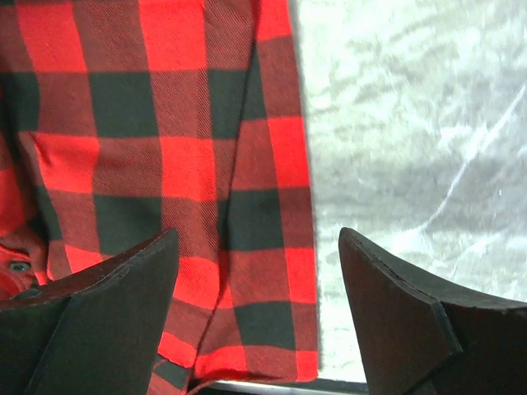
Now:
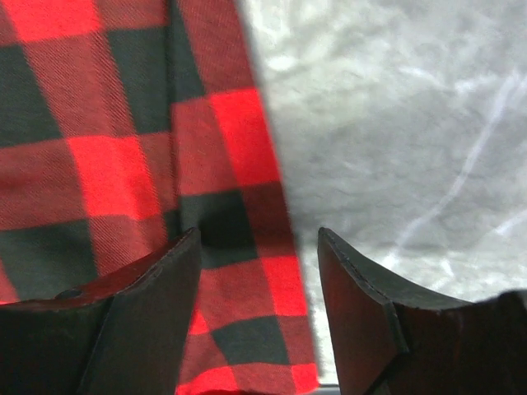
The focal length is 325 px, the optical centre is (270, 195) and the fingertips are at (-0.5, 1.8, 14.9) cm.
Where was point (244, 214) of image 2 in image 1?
[278, 209]
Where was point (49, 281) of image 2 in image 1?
[126, 239]
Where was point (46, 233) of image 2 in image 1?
[131, 203]
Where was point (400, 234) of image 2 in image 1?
[397, 242]
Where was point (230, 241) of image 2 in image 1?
[263, 230]
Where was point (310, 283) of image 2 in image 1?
[320, 276]
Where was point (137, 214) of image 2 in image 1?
[200, 198]
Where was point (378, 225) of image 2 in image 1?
[380, 231]
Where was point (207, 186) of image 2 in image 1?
[253, 184]
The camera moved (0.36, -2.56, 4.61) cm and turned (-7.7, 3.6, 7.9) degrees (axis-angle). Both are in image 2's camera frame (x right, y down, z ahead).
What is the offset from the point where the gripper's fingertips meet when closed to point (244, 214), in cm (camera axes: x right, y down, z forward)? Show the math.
In image 1: (278, 209)
Lens distortion: small
With the camera's turn undone = (278, 209) rotated by (7.7, -3.6, -7.9) degrees = (256, 166)
Parallax in y = 166 - 214 = -48 px
Pixels from centre = 166 - 195 = -29 px
Depth = (focal length · move down - pixels from centre · move ahead) / parallax = (325 · (-2.56) - (-29) · 4.61) / (-48) = (-832 - (-133.69)) / (-48) = -698.31 / (-48) = 14.5 cm
Right of the camera = (x - centre x) · depth / focal length = (244 - 270) · 14.5 / 325 = -1.2 cm
Down from the camera = (y - centre y) · depth / focal length = (214 - 195) · 14.5 / 325 = 0.8 cm
Offset = (right, down, depth) - fingertips = (-1.2, 0.8, 14.5) - (-0.5, 1.8, 14.9) = (-0.7, -1.0, -0.4) cm
Between the fingers? maybe
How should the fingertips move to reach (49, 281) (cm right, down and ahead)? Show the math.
In image 1: (126, 239)
Lens distortion: small
With the camera's turn undone = (126, 239) rotated by (7.7, -3.6, -7.9) degrees = (108, 217)
Parallax in y = 217 - 281 = -64 px
Pixels from centre = 217 - 195 = 22 px
Depth = (focal length · move down - pixels from centre · move ahead) / parallax = (325 · (-2.56) - 22 · 4.61) / (-64) = (-832 - 101.42) / (-64) = -933.42 / (-64) = 14.6 cm
Right of the camera = (x - centre x) · depth / focal length = (49 - 270) · 14.6 / 325 = -9.9 cm
Down from the camera = (y - centre y) · depth / focal length = (281 - 195) · 14.6 / 325 = 3.9 cm
Offset = (right, down, depth) - fingertips = (-9.9, 3.9, 14.6) - (-0.5, 1.8, 14.9) = (-9.4, 2.1, -0.3) cm
Between the fingers? no
